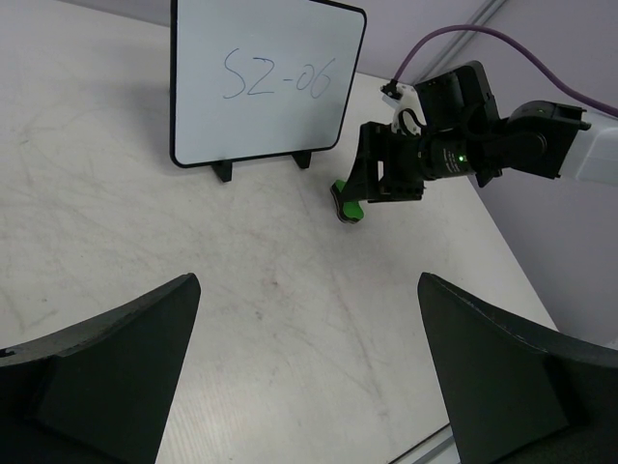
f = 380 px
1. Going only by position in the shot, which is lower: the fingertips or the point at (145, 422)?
the point at (145, 422)
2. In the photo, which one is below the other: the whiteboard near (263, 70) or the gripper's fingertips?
the gripper's fingertips
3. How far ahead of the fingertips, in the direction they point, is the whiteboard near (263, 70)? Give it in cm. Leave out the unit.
38.0
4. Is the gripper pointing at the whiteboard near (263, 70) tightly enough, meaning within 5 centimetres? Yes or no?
no
